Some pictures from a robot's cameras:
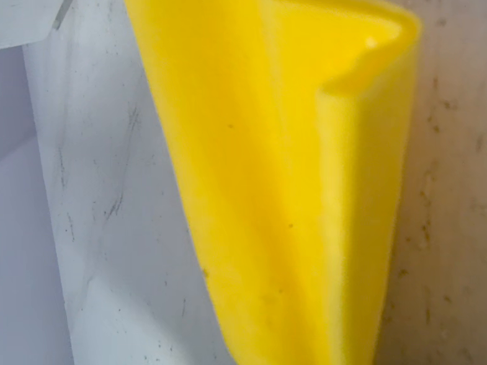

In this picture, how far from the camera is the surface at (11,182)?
66.8 cm
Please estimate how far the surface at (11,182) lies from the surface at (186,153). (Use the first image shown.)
62.7 cm
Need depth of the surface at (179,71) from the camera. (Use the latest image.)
10.4 cm
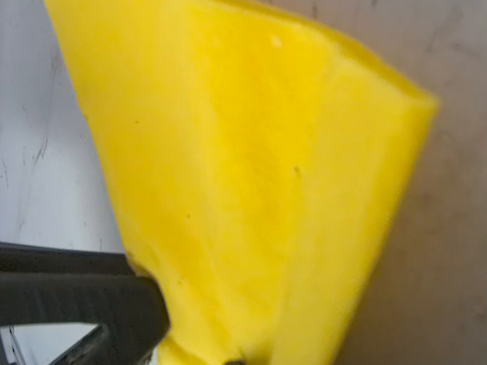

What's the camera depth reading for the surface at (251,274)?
8.6 cm
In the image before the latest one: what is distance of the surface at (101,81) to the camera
28.7 cm
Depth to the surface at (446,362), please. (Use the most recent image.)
6.9 cm
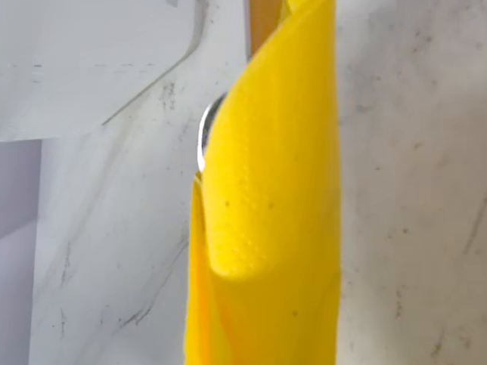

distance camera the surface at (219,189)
8.7 cm
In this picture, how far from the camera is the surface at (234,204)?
8.6 cm
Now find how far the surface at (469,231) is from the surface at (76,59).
18.7 cm
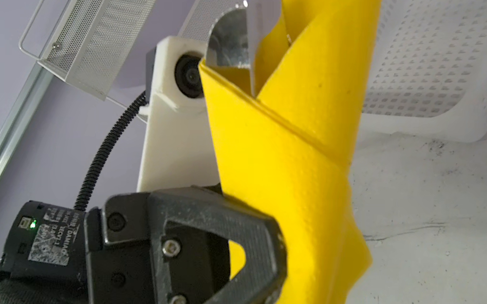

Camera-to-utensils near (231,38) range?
10.7 cm
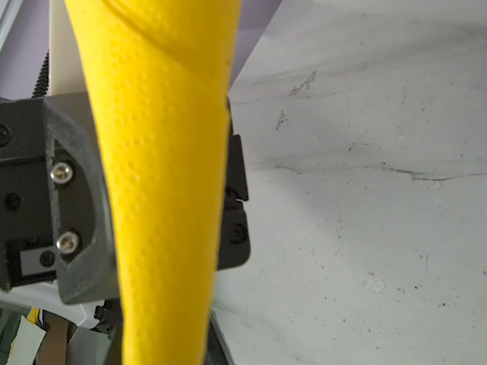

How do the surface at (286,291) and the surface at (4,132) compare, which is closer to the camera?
The surface at (4,132)
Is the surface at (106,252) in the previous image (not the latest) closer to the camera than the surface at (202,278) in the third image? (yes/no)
No
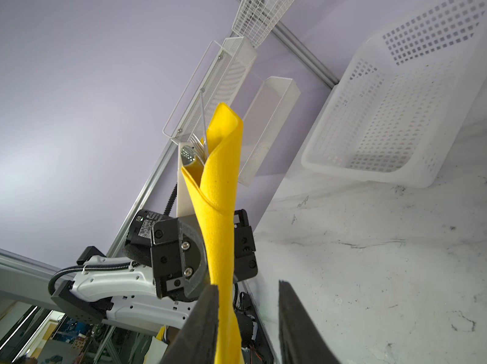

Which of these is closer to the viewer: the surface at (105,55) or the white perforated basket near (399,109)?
The white perforated basket near (399,109)
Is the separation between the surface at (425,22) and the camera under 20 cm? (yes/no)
No
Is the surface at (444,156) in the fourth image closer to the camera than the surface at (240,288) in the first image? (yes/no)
No
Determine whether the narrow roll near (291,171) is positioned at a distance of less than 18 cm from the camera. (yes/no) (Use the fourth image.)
Yes
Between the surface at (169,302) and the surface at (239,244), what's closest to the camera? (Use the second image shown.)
The surface at (239,244)
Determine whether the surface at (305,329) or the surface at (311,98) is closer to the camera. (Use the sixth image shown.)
The surface at (305,329)
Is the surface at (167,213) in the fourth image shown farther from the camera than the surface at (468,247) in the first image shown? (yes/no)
Yes
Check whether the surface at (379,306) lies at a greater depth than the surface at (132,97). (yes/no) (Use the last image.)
No
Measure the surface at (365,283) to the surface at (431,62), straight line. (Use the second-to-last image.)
20.8 cm
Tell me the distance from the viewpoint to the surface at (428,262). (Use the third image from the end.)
31.5 cm
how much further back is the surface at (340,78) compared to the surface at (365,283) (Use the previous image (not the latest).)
10.3 cm
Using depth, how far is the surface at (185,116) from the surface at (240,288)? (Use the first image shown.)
4.2 cm
